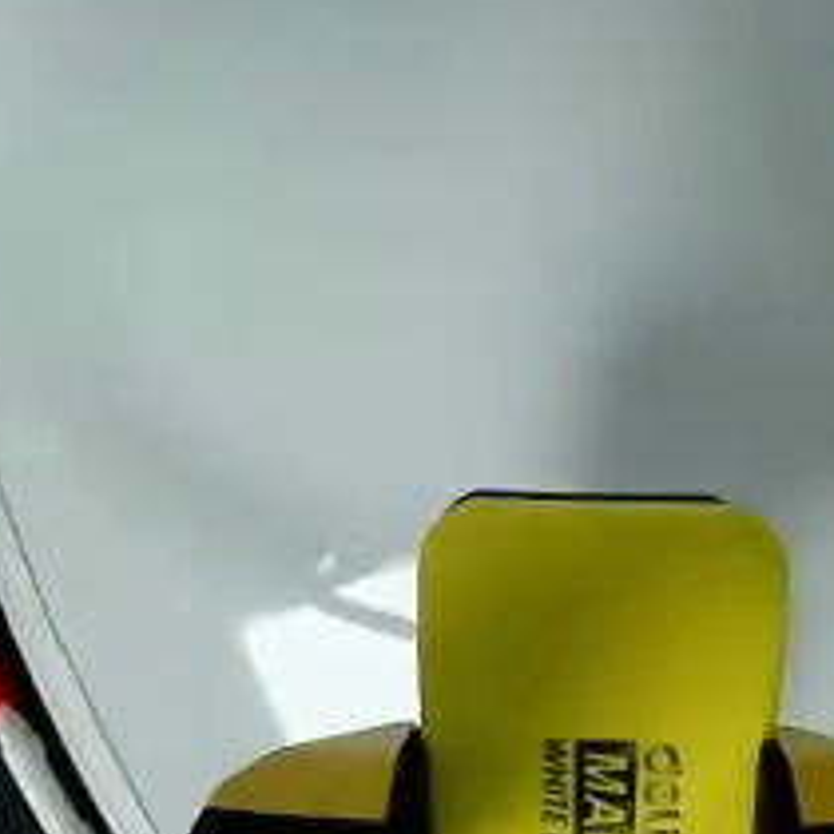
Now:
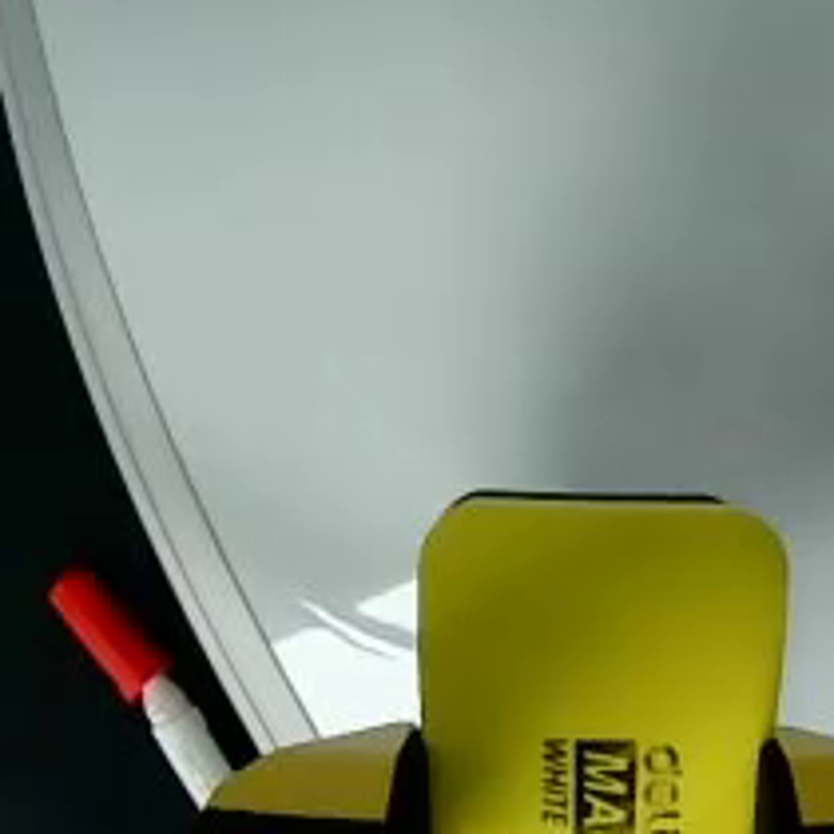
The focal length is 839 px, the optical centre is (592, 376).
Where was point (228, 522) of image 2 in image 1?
[55, 584]
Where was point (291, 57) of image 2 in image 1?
[114, 158]
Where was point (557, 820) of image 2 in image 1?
moved
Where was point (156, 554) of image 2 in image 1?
[4, 602]
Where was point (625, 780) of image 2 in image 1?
moved
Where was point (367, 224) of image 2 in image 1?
[165, 329]
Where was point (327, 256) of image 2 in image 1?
[132, 356]
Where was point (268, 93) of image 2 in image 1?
[93, 193]
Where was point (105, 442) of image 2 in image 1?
out of view
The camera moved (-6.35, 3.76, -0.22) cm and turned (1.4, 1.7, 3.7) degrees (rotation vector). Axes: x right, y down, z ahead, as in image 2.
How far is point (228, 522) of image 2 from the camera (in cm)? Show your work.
Same point in image 1: (55, 584)
Lens distortion: too large to triangulate
Depth ≈ 19.5 cm
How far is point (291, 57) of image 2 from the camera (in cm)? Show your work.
Same point in image 1: (114, 158)
Lens distortion: too large to triangulate
Depth ≈ 20.2 cm
